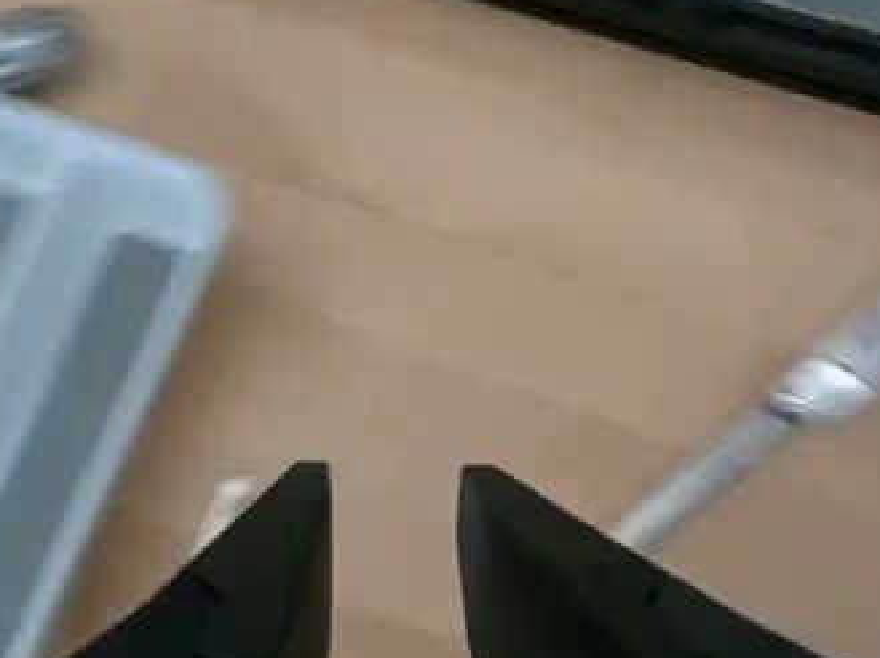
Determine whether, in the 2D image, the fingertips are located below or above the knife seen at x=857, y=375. below
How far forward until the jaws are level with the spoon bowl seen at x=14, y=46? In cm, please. ~28.5 centimeters
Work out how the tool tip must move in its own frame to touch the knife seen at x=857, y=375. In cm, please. 18.3 centimeters to the right, 5.9 centimeters down, 19.5 centimeters forward
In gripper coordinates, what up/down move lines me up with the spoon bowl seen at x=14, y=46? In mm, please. 52 millimeters up
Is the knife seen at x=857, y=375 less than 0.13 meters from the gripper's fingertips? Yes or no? no
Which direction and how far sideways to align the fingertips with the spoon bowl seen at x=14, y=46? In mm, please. 138 millimeters to the left
